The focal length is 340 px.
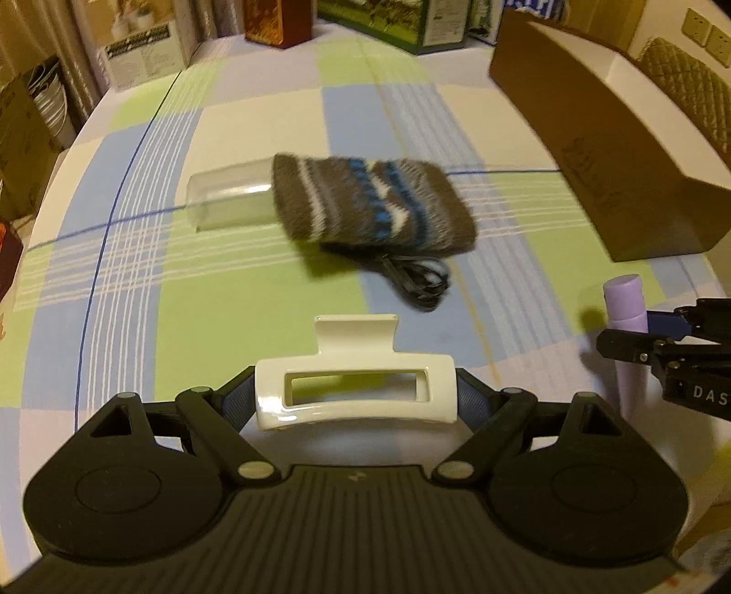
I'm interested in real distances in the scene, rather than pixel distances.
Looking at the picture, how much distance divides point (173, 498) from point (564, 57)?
0.413 meters

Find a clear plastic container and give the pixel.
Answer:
(228, 201)

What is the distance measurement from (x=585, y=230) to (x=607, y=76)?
387 millimetres

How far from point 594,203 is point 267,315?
0.304 m

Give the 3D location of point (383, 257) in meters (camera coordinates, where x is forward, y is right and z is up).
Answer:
(0.220, 0.017, 0.022)

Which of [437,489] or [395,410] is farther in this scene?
[395,410]

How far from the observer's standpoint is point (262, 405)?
0.126 meters

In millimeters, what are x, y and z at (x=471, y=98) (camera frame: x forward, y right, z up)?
(362, 143, 241)

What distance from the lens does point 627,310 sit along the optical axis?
6.22 inches

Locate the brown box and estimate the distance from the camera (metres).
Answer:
(607, 151), 0.224 metres

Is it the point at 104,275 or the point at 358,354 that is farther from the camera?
the point at 104,275

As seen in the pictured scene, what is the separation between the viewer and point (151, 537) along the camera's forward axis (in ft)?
0.118

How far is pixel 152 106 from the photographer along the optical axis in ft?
1.133

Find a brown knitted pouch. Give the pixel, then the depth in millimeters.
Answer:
(370,201), 209 millimeters

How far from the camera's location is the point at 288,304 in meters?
0.220

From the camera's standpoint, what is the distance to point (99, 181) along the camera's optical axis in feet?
0.912

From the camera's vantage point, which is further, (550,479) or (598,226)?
(598,226)

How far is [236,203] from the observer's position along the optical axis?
24.0 centimetres

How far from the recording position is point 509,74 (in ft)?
1.138

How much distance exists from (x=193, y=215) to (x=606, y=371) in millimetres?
336
